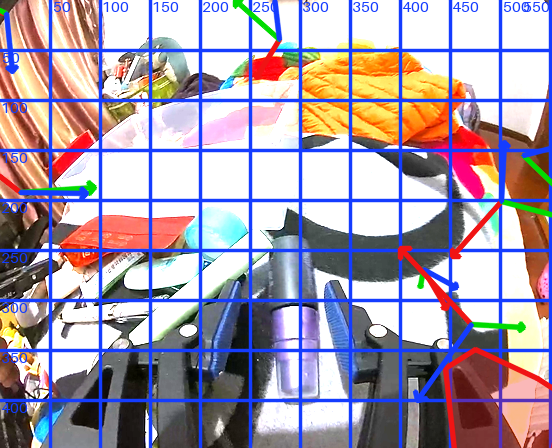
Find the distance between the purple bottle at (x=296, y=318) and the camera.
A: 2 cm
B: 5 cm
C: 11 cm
C: 11 cm
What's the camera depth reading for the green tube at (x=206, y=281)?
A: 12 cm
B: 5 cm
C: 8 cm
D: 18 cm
A: 12 cm
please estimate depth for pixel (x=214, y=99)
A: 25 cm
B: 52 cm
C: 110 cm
A: 25 cm
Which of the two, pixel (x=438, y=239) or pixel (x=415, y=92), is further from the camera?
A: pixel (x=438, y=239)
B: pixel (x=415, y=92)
B: pixel (x=415, y=92)
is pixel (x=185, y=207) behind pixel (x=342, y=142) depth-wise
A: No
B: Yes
A: No
